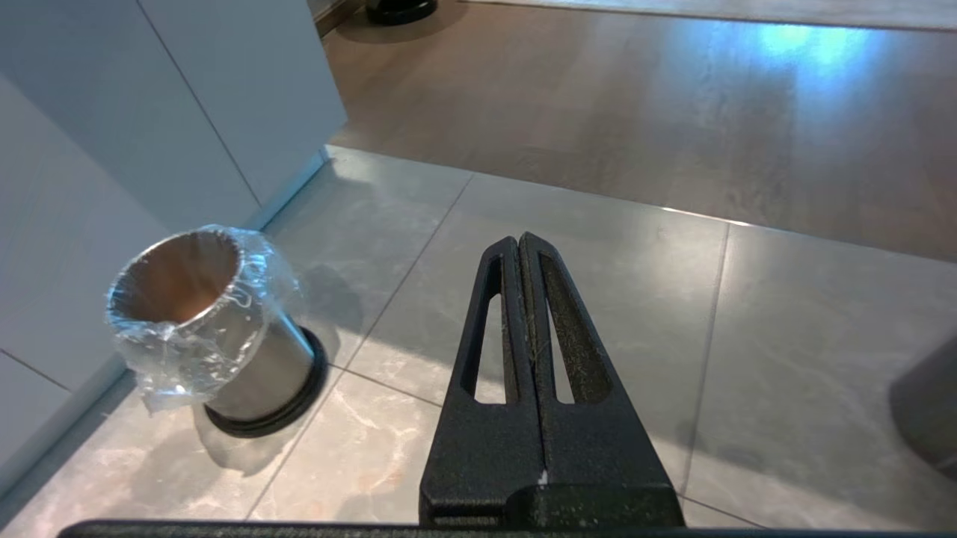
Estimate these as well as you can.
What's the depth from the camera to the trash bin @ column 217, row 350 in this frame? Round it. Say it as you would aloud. sixty-two centimetres
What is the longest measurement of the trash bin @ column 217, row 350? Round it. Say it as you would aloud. thirty-five centimetres
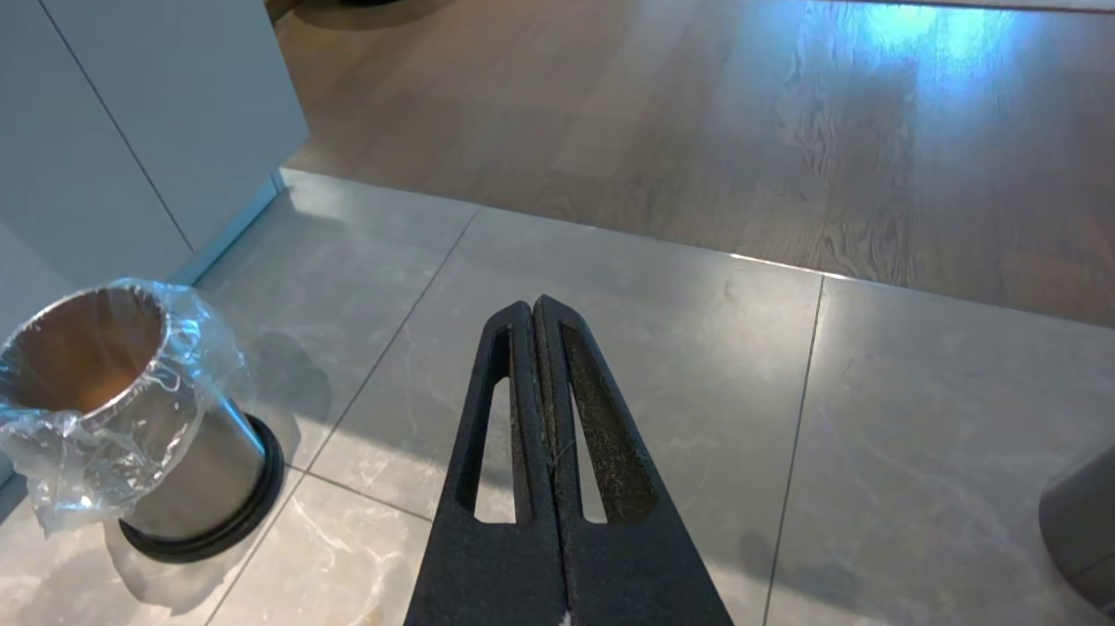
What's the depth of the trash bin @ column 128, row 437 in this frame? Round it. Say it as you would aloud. sixty-one centimetres
